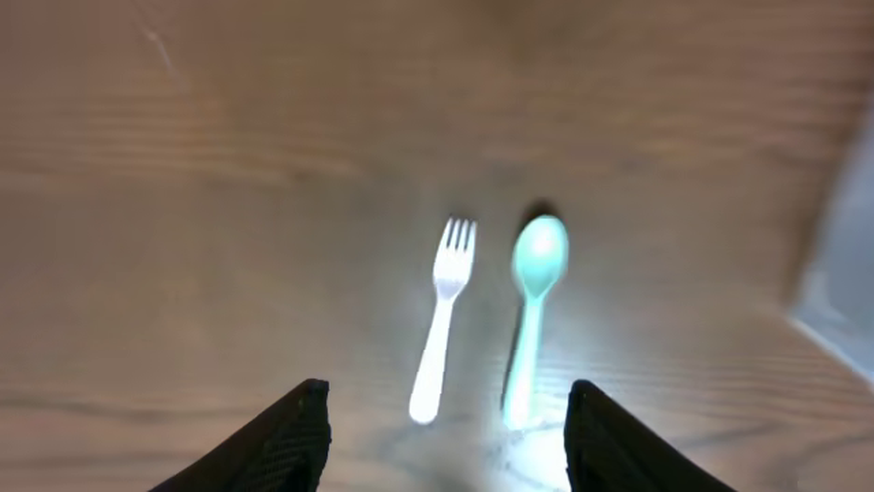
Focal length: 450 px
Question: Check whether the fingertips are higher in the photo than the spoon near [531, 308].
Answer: Nope.

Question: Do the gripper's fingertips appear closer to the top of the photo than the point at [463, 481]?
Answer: Yep.

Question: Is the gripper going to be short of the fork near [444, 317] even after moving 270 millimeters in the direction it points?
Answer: nope

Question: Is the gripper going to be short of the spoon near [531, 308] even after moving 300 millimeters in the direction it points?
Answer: nope

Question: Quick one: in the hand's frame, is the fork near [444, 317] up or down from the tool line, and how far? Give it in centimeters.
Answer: It's 11.0 centimeters down in the gripper's frame.

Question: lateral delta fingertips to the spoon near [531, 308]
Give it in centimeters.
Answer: Approximately 6.3 centimeters to the right.

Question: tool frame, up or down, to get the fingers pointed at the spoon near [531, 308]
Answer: Go down.

